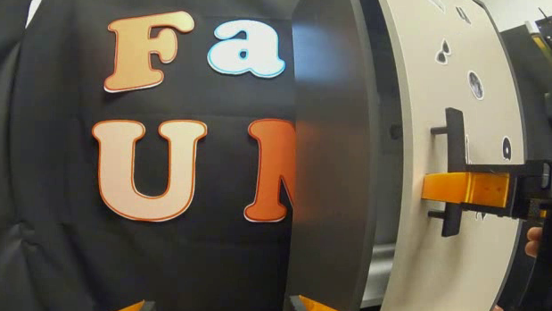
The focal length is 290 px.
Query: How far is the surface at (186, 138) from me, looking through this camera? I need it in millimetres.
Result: Roughly 699mm.
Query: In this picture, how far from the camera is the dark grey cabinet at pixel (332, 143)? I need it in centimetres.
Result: Roughly 45.4cm.
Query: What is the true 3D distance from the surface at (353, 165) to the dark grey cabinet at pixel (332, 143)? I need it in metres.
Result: Roughly 0.086m.
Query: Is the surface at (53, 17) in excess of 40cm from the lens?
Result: Yes.
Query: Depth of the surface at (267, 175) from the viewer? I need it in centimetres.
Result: Roughly 72.4cm.
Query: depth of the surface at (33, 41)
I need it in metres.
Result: Roughly 0.600m.
